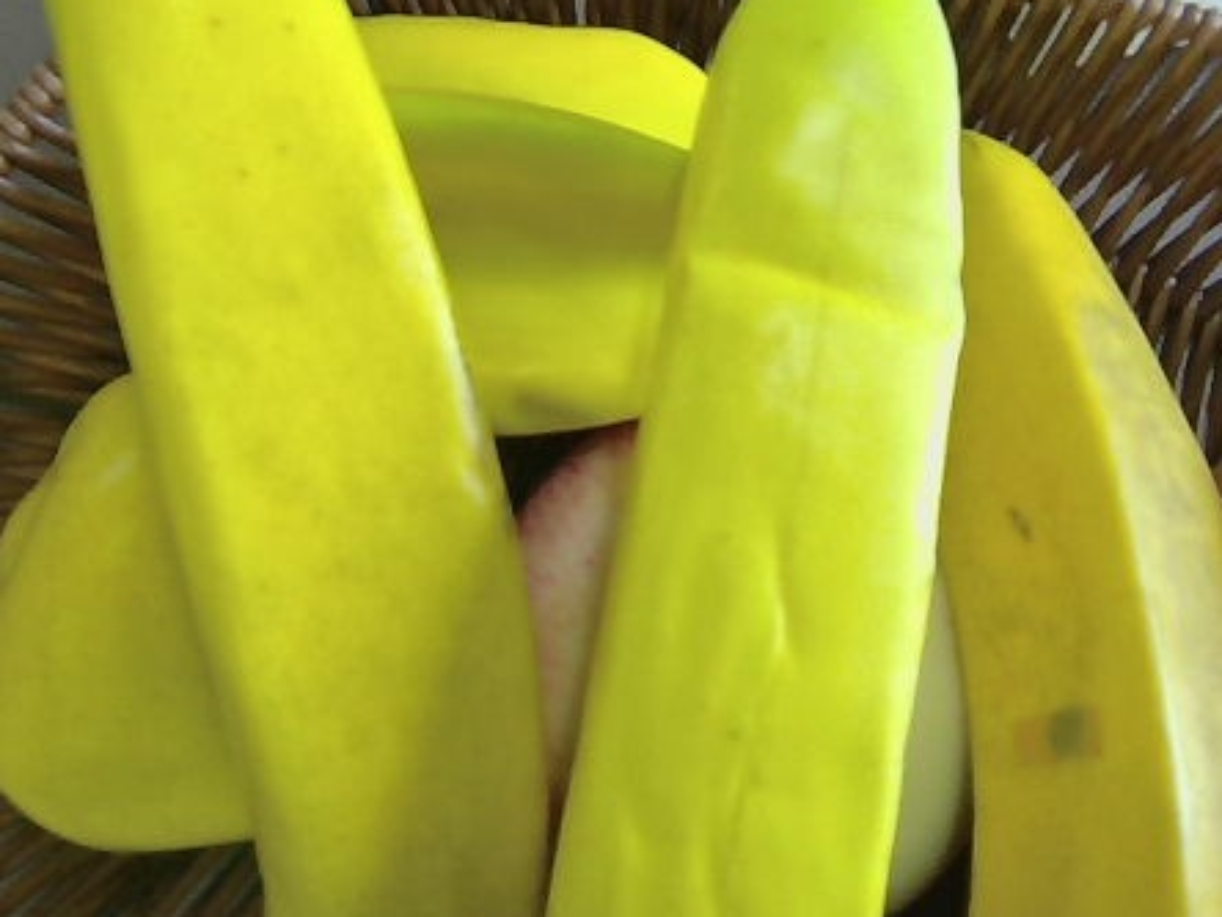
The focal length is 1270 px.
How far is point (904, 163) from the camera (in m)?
0.139
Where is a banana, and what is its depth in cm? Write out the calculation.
Position in the image: (317, 439)
Edge pixels: (138, 401), (451, 325)
Size in the image = sqrt((451 - 138)^2 + (401 - 325)^2) = 322 px
Actual size ≈ 3.5 cm
Distance from the camera = focal length * actual size / size in the image = 1270 * 3.5 / 322 = 13.8 cm
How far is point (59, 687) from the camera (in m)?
0.171
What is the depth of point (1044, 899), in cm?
14.8
